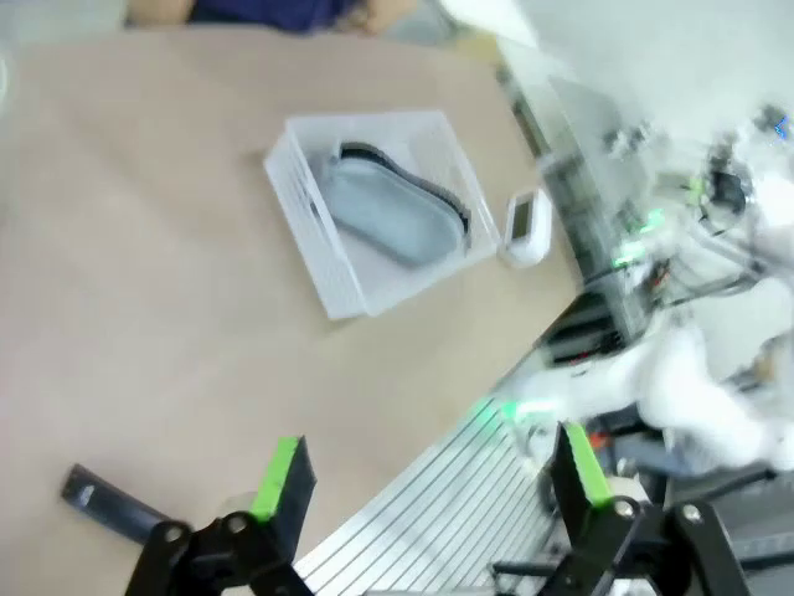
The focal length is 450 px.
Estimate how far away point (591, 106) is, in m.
2.009
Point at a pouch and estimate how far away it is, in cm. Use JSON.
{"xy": [386, 215], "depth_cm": 51.9}
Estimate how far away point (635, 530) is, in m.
0.090
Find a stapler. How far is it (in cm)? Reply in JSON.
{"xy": [118, 503], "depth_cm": 26.1}
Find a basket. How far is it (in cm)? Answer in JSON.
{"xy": [299, 211], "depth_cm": 46.0}
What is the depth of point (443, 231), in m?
0.536
